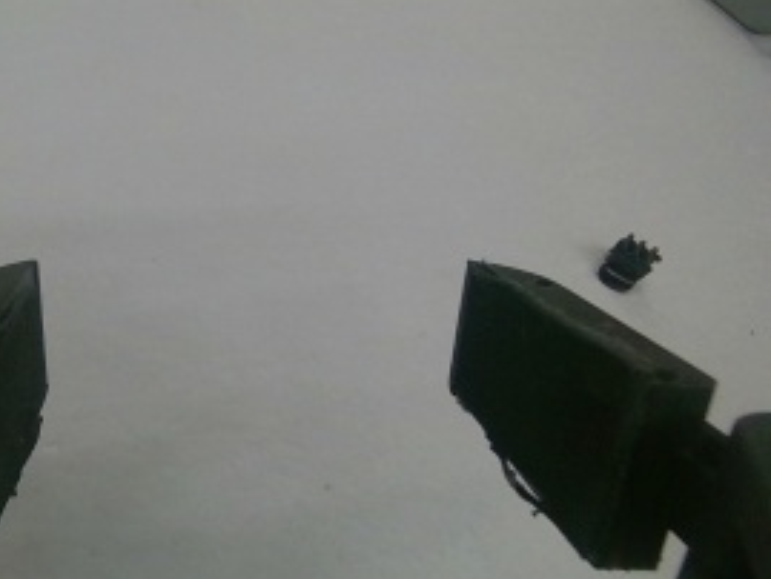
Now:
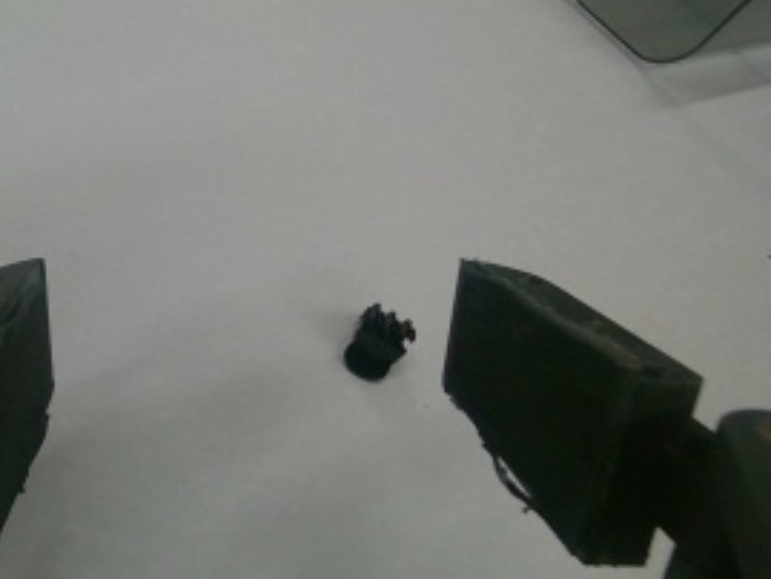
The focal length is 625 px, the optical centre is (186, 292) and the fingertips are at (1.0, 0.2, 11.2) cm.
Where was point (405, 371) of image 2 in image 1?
[646, 290]
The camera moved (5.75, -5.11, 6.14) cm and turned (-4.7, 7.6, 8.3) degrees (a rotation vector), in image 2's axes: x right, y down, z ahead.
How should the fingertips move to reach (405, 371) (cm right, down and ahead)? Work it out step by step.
Same point in image 1: (646, 290)
Lens distortion: small
With the camera's turn undone = (646, 290) rotated by (4.7, -7.6, -8.3) degrees = (524, 185)
Shift in y = 185 - 371 = -186 px
Pixels from centre = 185 - 292 = -107 px
Depth = (focal length * move down - pixels from centre * move ahead) / shift = (625 * (-5.11) - (-107) * 6.14) / (-186) = (-3193.75 - (-656.98)) / (-186) = -2536.77 / (-186) = 13.6 cm
Right of the camera = (x - centre x) * depth / focal length = (405 - 186) * 13.6 / 625 = 4.8 cm
Down from the camera = (y - centre y) * depth / focal length = (371 - 292) * 13.6 / 625 = 1.7 cm
Offset = (right, down, depth) - fingertips = (4.8, 1.7, 13.6) - (1.0, 0.2, 11.2) = (3.8, 1.5, 2.4) cm
If I closed now, would that point be between the fingertips? no
